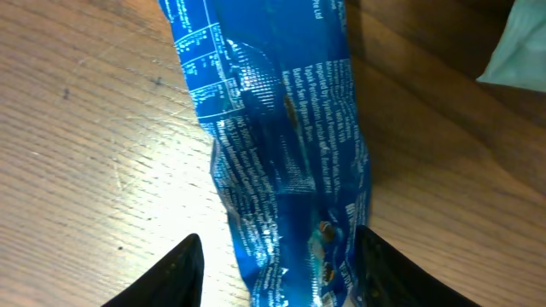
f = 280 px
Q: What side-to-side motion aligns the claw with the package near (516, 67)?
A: Right by 71 millimeters.
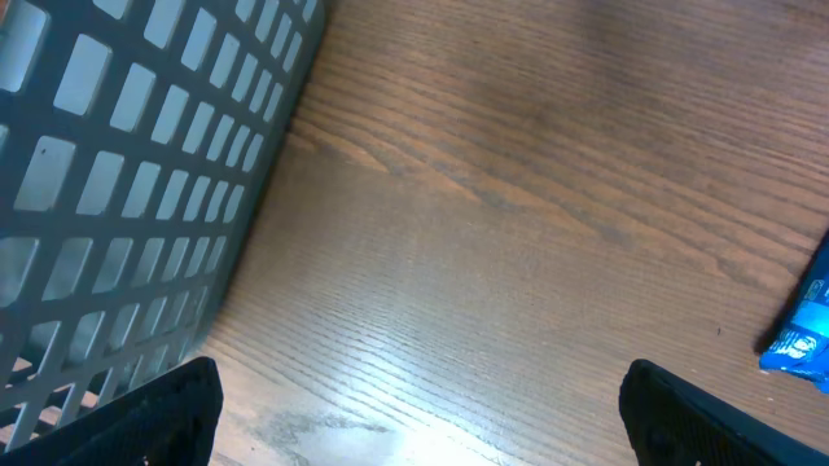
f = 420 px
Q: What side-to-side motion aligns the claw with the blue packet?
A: Right by 242 millimeters.
